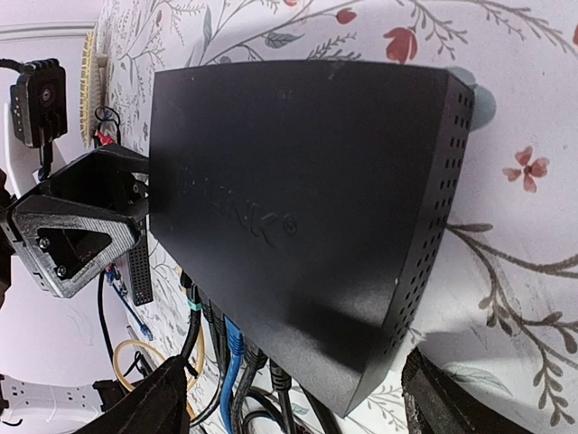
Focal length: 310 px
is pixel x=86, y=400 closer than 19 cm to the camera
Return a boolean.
False

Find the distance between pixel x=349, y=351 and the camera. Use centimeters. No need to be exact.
Its depth is about 8 cm.

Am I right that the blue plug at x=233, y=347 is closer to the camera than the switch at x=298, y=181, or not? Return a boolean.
False

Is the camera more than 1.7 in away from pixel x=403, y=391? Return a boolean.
True

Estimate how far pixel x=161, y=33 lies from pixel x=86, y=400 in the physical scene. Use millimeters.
They're about 561 mm apart.

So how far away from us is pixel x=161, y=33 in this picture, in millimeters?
Around 207 mm.

